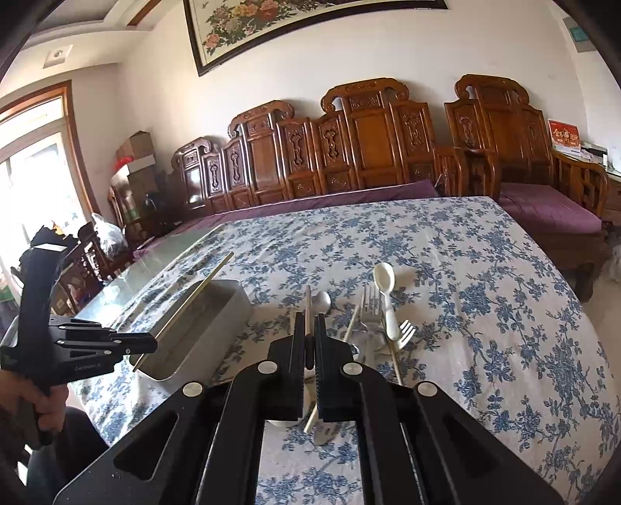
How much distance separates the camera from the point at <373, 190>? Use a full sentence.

The distance between the lens and the point at <373, 190> is 1203 millimeters.

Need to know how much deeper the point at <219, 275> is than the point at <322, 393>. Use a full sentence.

With the point at <322, 393> set to zero depth, the point at <219, 275> sits at 461 millimeters.

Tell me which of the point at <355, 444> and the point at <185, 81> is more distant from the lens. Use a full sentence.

Of the two, the point at <355, 444> and the point at <185, 81>, the farther is the point at <185, 81>.

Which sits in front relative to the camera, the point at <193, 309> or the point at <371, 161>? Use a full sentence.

Of the point at <193, 309> and the point at <371, 161>, the shallower in depth is the point at <193, 309>.

